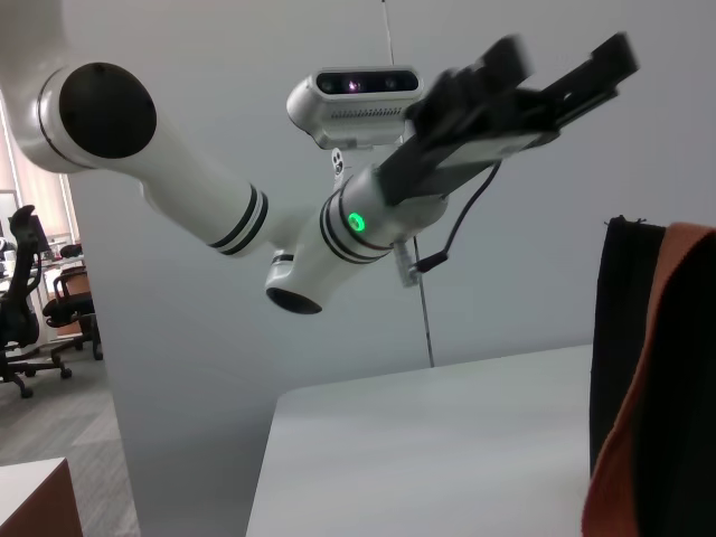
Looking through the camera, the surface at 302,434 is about 67 cm away.
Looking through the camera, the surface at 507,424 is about 63 cm away.
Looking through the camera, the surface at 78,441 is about 261 cm away.
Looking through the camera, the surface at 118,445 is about 250 cm away.
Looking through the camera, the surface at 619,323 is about 36 cm away.
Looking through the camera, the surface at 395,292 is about 82 cm away.
